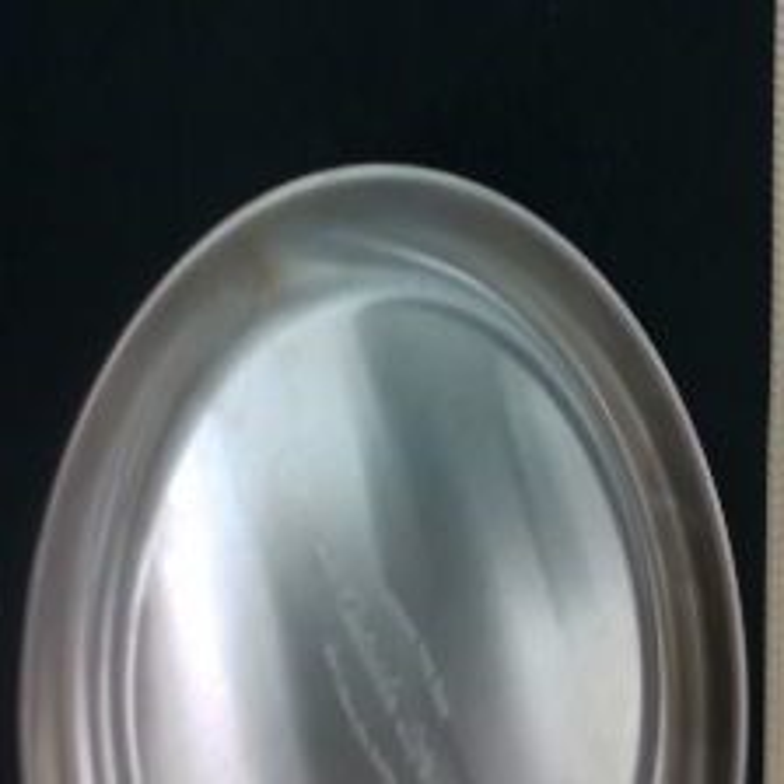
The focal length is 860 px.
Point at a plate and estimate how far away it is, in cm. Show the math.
Position in the image: (386, 481)
Endpoints: (61, 476), (708, 476)
Apparent span = 708 - 61 = 647 px
True span ≈ 15.9 cm
Distance from the camera = focal length · true span / apparent span = 860 · 15.9 / 647 = 21.1 cm
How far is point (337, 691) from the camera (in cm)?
21.4
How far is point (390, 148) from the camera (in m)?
0.216
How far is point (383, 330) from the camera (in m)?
0.215
